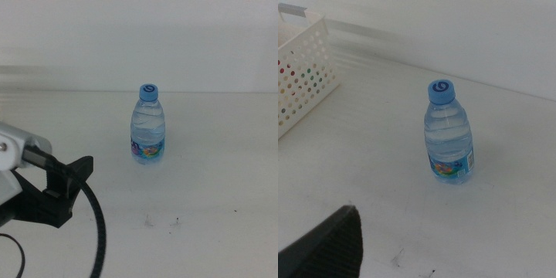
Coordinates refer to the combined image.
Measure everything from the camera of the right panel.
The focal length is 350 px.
L/R offset to the bottle located at (449, 135) from the tips (mm)? Reply in plain English. Best guess: 7 millimetres left.
Suppose you drive the end effector forward by 600 millimetres. Would you still come up short of the bottle located at (449, 135)? Return a boolean. false
